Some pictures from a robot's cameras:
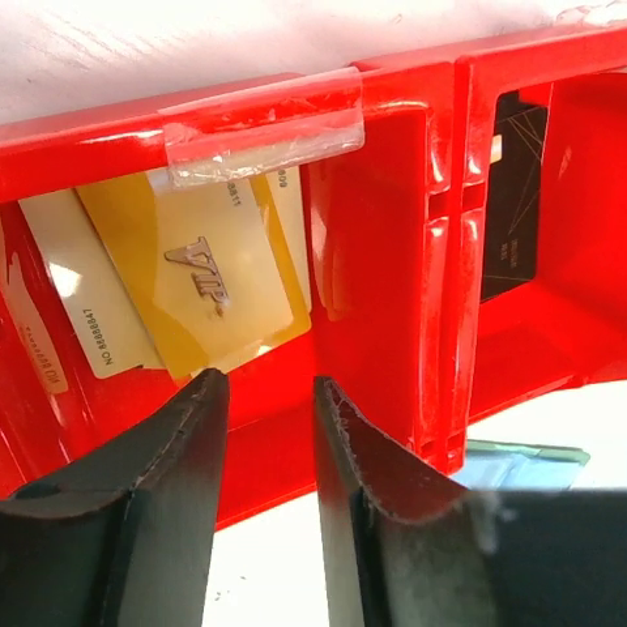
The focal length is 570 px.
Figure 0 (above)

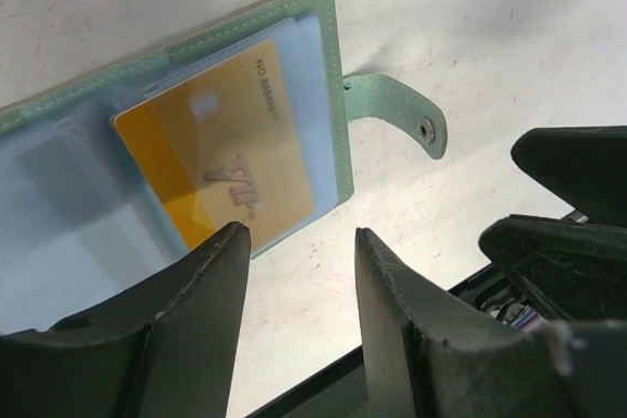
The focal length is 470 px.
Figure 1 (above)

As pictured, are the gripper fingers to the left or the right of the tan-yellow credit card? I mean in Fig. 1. right
